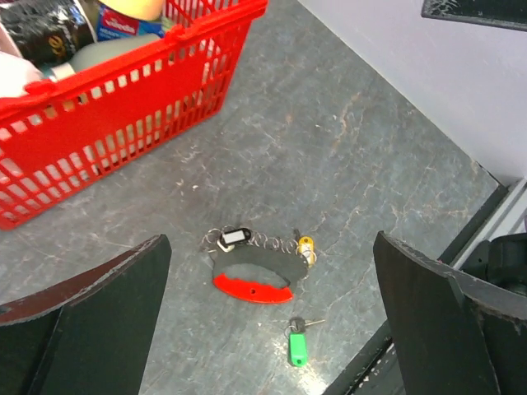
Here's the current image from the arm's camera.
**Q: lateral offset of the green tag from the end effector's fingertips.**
About 2.9 cm right, I think.

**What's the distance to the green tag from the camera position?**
It's about 49.3 cm away.

